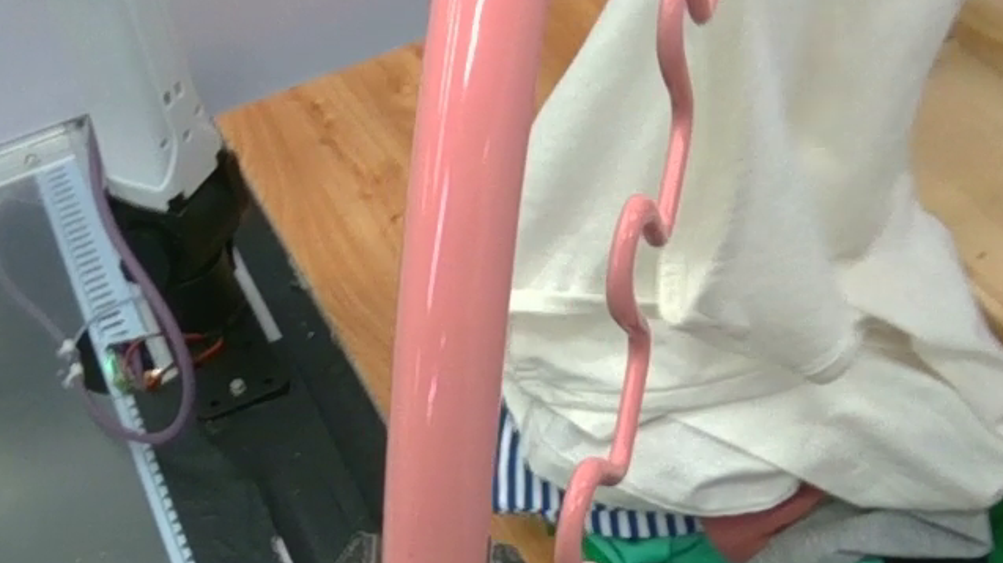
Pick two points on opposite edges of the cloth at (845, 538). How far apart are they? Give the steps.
Real span: about 11.5 cm
Opposite edges: (757, 556), (986, 512)
Apparent span = sqrt((986 - 757)^2 + (556 - 512)^2) = 233 px
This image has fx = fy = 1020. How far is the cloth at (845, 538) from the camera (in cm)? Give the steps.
Distance from the camera = focal length * real span / apparent span = 1020 * 11.5 / 233 = 50.3 cm
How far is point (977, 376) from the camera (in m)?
0.474
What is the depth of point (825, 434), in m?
0.459
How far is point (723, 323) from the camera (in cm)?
43.4
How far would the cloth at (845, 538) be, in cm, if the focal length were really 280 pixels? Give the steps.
Distance from the camera = focal length * real span / apparent span = 280 * 11.5 / 233 = 13.8 cm
